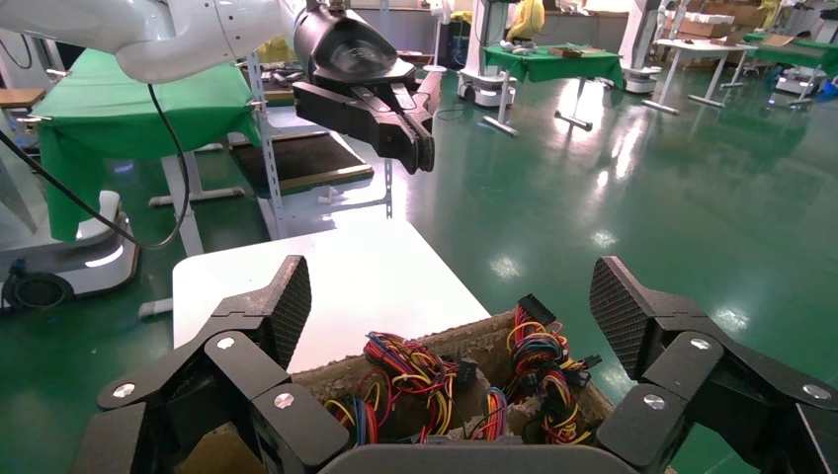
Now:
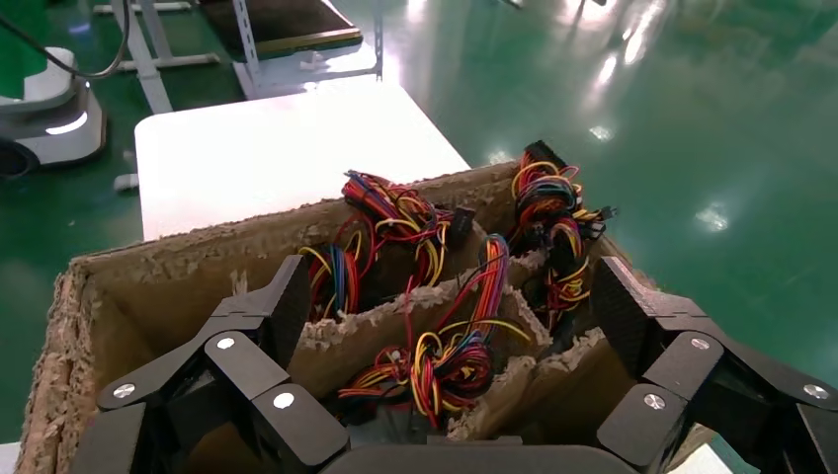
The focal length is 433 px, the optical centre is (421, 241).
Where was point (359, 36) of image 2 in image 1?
[370, 171]
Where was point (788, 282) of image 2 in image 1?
hidden
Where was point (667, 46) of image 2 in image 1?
[653, 162]
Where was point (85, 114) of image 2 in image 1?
[121, 247]
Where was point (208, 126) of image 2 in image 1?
[236, 266]
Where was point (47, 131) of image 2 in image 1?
[86, 264]
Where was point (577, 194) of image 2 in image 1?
[563, 346]
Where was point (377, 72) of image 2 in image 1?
[387, 203]
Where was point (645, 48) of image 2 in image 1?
[633, 166]
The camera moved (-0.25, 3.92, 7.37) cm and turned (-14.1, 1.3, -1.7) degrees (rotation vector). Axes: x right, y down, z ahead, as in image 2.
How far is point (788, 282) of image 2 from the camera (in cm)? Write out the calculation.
In image 1: hidden, so can't triangulate
Depth ≈ 157.5 cm
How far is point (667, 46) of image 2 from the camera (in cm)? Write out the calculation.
In image 1: (653, 162)
Lens distortion: small
With the camera's turn undone = (653, 162) rotated by (14.1, -1.3, 1.7) degrees = (662, 54)
Parallax in y = 54 − 46 = 8 px, too small to triangulate
Depth ≈ 285.2 cm
